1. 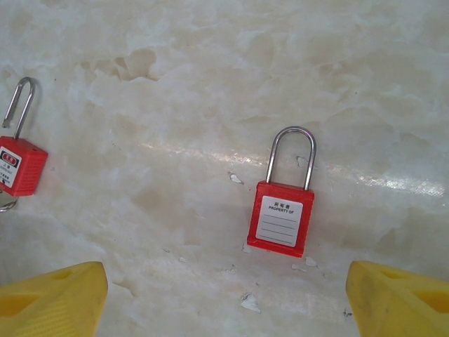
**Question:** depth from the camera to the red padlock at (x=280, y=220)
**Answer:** Maybe 7 inches.

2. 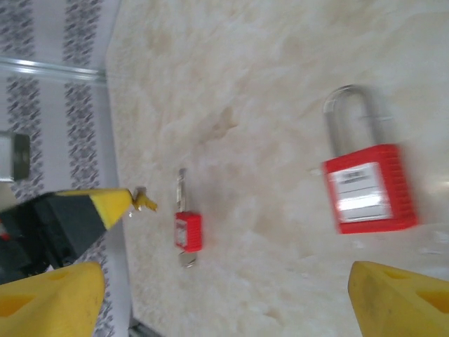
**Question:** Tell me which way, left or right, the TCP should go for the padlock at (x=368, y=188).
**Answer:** Going by the photo, right.

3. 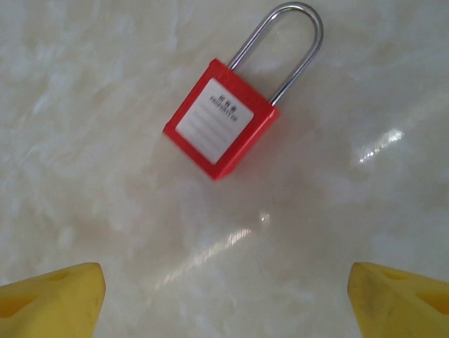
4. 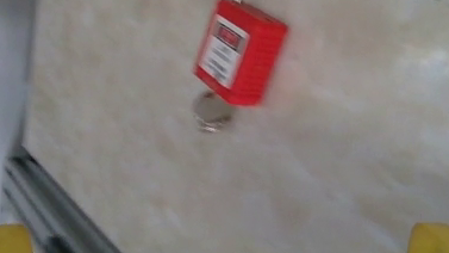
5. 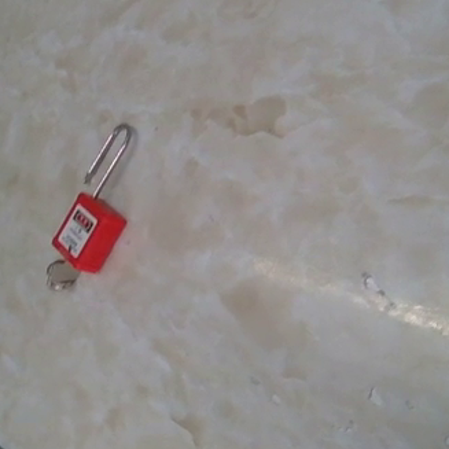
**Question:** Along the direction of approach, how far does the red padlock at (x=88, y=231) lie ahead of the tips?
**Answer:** Approximately 10 inches.

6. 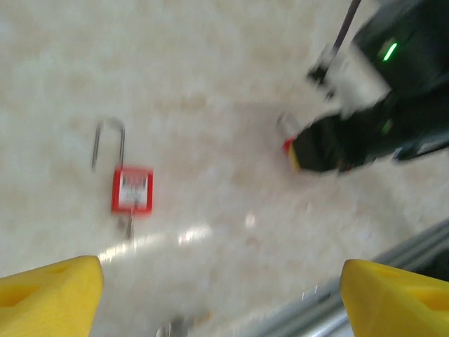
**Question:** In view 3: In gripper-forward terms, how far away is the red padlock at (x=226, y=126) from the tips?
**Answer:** About 2 inches, forward only.

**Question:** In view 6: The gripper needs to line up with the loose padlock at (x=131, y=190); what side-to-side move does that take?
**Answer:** 4 inches left to line up with the loose padlock at (x=131, y=190).

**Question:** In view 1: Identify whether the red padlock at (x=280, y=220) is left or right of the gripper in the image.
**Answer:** right

